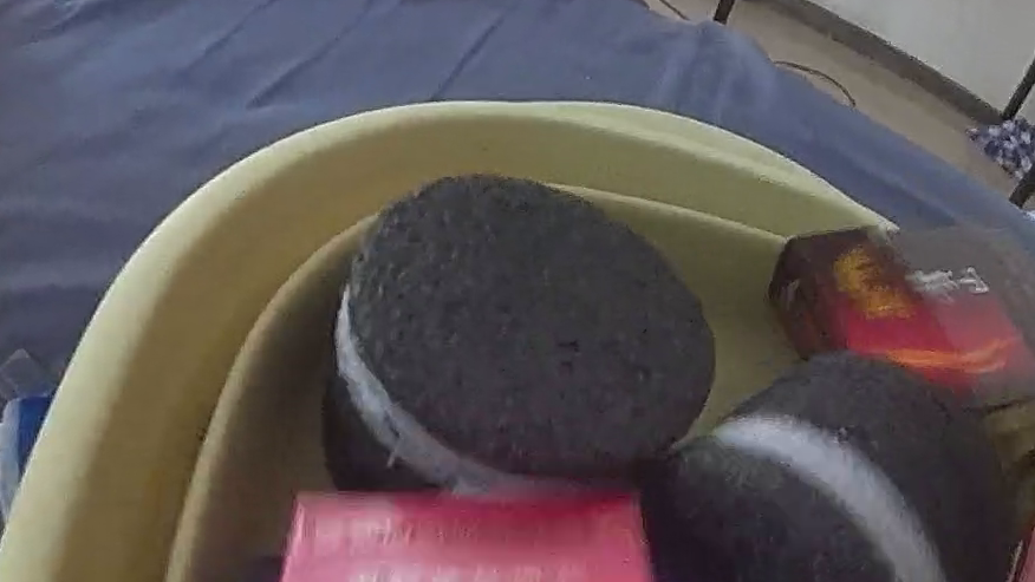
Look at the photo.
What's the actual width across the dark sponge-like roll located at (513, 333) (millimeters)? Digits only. 61
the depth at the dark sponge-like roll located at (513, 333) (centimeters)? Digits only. 11.0
